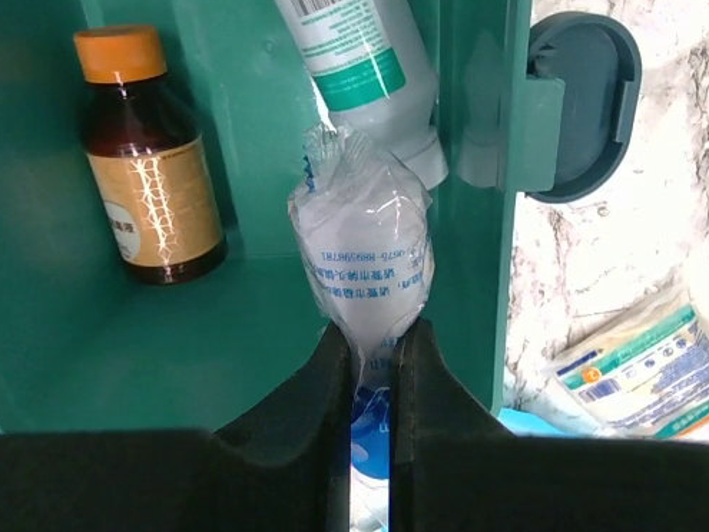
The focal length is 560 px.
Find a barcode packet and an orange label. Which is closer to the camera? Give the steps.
Barcode packet: pixel (648, 376), depth ~ 31.1 cm
Orange label: pixel (156, 194), depth ~ 21.7 cm
Comparison: 21.7 < 31.1
Closer to the camera: orange label
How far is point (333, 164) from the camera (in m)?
0.115
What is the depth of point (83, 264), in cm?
21.5
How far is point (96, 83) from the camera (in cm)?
20.4
